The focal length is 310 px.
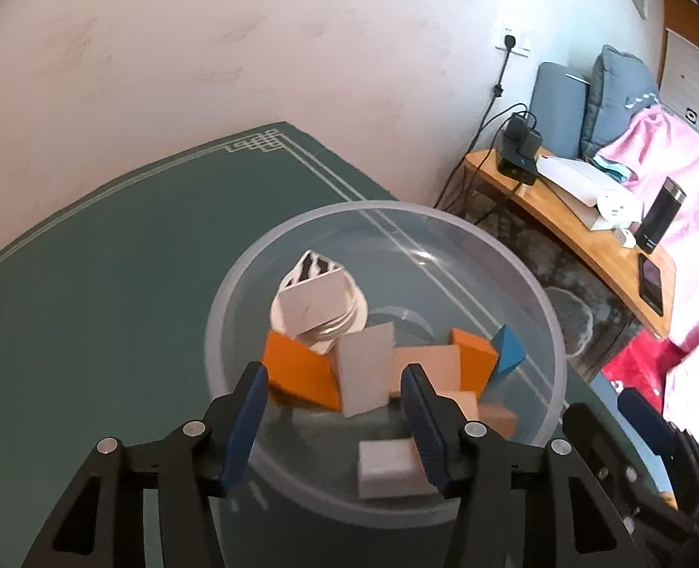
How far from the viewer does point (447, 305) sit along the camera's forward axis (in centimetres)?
22.3

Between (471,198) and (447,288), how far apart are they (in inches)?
22.13

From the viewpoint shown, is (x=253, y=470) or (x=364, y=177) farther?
(x=364, y=177)

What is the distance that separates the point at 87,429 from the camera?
0.447ft

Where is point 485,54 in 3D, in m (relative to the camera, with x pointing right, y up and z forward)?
(0.328, 0.538, 0.523)

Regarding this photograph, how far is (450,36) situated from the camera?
45.8 cm

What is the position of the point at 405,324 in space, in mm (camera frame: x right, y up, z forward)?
(37, -27, 202)

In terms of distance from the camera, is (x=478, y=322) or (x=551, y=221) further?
(x=551, y=221)

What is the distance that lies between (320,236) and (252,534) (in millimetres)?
208

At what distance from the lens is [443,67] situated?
1.673 ft

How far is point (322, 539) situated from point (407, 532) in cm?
4.5

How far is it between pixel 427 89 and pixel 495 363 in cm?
58.9

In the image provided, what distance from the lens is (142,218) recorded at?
279mm

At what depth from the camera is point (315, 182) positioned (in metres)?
0.323

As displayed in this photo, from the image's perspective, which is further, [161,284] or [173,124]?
[173,124]

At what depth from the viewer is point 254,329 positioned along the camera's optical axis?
0.188 metres

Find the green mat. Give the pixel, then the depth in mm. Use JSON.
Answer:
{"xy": [82, 300], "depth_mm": 205}

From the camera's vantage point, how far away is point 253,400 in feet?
0.303
